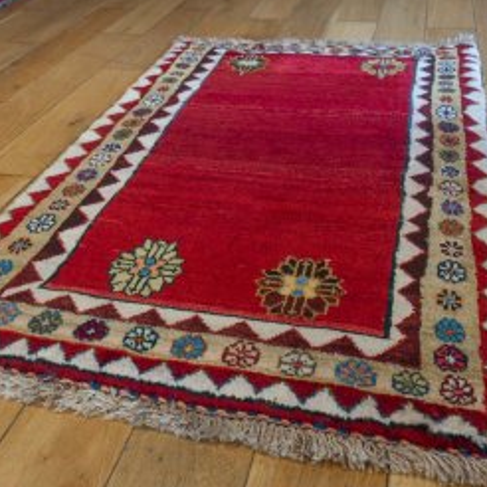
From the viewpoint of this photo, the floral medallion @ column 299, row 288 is 105.9 cm away.
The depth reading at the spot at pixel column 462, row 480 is 84.4 cm.
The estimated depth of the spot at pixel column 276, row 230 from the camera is 116.4 cm.
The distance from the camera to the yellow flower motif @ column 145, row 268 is 111.2 cm.
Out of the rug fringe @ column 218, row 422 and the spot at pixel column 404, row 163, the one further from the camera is the spot at pixel column 404, row 163.
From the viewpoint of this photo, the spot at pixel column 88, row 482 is 87.0 cm away.
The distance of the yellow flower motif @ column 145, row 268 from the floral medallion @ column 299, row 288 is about 23.3 cm.
